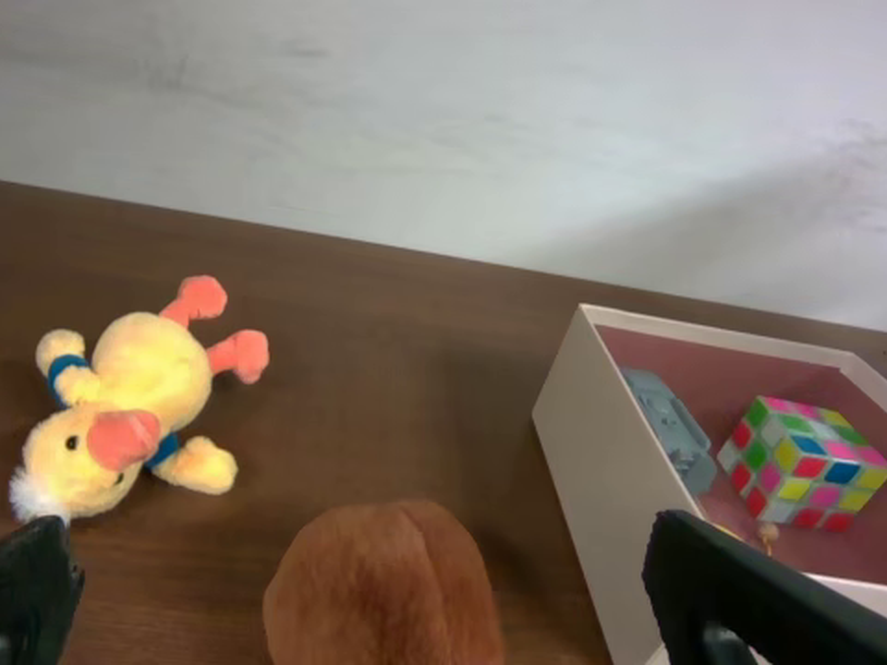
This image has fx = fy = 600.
Question: Does the end effector need a leftward or rightward shift to align with the cube near (802,464)?
(1) left (2) right
Answer: 2

Question: How far must I push the gripper forward so the fingertips line up with the brown plush near (379,597)?
(1) 61 mm (2) 29 mm
Answer: 1

Question: Tell me how to nudge the arm so it's aiming right at the brown plush near (379,597).
(1) right: 4 mm; up: 85 mm (2) right: 4 mm; down: 85 mm
Answer: 2

Question: What's the remaining forward stroke to the cube near (802,464)?
(1) 448 mm (2) 204 mm
Answer: 2

